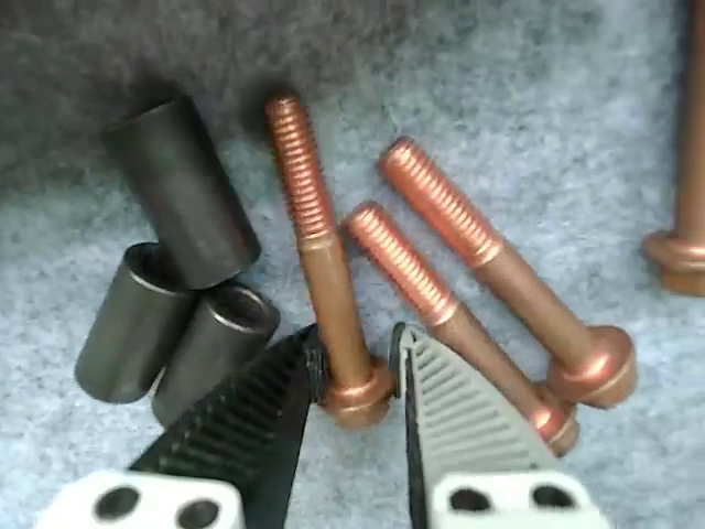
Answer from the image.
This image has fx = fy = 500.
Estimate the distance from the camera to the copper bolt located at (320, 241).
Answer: Roughly 9.5 centimetres
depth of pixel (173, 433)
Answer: Roughly 8.7 centimetres
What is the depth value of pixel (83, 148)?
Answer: Roughly 9.0 centimetres
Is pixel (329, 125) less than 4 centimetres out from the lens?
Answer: No
